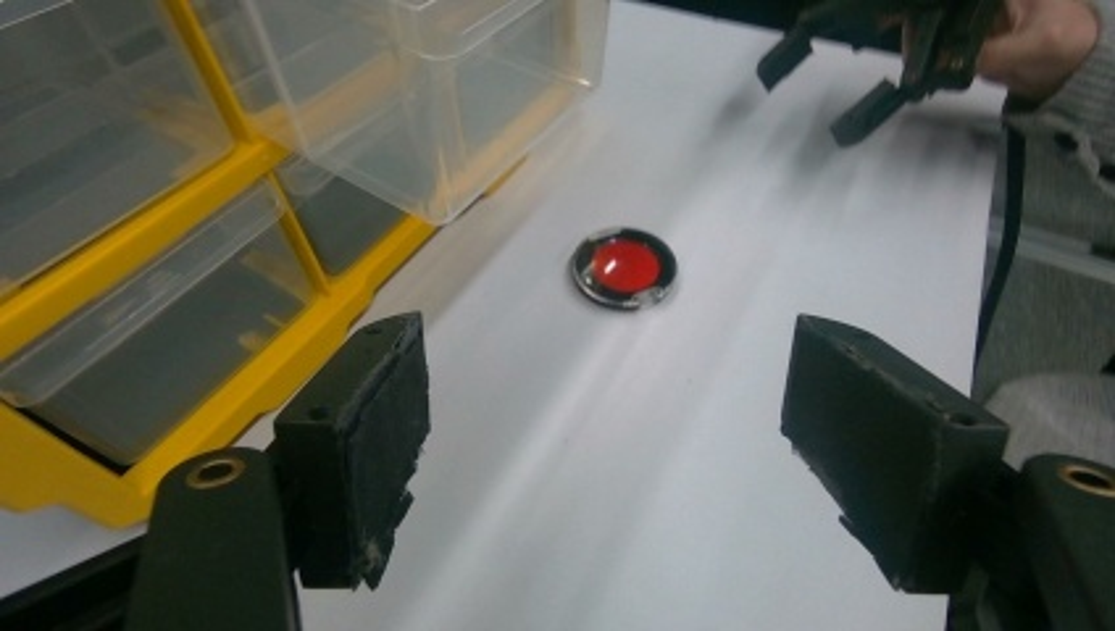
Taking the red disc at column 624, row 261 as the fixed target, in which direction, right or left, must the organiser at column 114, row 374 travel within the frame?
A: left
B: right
B

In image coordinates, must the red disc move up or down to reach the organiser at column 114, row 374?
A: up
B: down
B

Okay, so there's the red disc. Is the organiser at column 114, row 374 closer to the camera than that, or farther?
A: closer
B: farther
A

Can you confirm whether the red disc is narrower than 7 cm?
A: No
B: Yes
B

